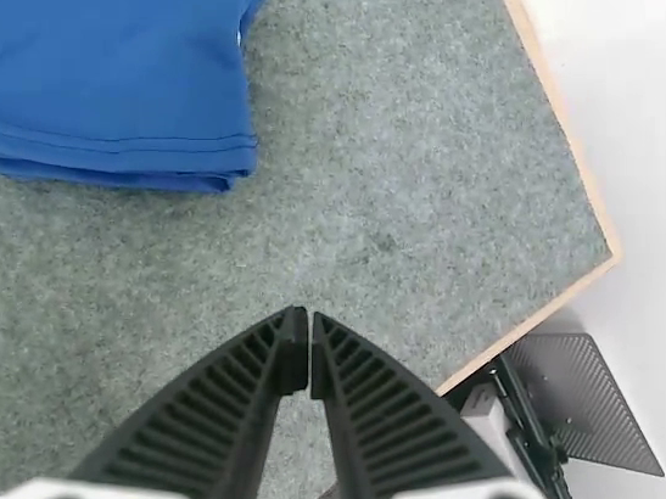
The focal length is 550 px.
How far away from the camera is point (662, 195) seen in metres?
0.63

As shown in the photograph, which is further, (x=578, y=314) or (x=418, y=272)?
(x=578, y=314)

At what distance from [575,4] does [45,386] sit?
1.805ft

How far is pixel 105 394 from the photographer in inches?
10.85

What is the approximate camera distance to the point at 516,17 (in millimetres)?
421

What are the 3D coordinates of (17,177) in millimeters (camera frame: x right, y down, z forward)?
(-147, -34, 257)

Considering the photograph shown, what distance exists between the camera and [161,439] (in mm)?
89

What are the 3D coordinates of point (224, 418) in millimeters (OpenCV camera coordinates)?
(-19, 29, 96)

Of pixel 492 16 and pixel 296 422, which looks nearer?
pixel 296 422

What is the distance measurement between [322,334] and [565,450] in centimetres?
98.7

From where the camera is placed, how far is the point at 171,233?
0.980 ft

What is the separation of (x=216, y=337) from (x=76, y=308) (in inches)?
2.82

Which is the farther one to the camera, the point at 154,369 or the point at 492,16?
the point at 492,16

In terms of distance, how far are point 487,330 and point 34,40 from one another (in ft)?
1.04

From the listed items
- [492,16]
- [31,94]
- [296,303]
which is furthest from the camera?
[492,16]

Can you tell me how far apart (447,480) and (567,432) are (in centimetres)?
98.5

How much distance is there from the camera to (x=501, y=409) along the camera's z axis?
3.228 ft

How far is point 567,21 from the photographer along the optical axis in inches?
21.79

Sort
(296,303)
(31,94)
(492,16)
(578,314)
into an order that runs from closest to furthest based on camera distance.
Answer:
(31,94) → (296,303) → (492,16) → (578,314)

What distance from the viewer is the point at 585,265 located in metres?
0.43

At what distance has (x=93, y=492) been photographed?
0.244ft

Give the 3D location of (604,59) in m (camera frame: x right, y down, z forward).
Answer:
(0.291, -0.205, 0.591)

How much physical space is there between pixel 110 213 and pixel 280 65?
136mm
